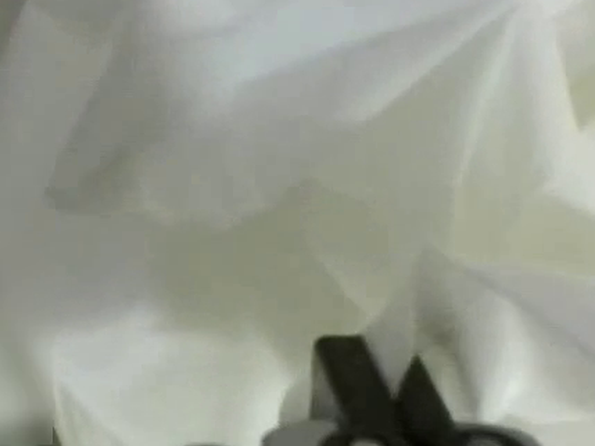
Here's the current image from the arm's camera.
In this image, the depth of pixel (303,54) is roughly 7.0in.
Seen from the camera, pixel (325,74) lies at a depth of 7.0in.
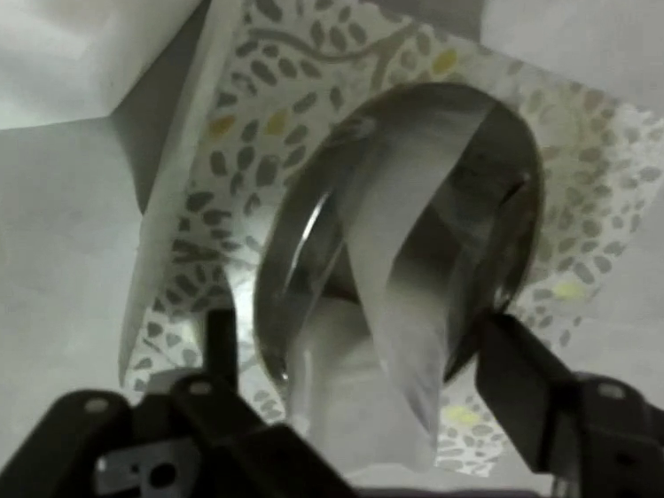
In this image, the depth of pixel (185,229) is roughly 5.8in.
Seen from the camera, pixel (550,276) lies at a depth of 6.8in.
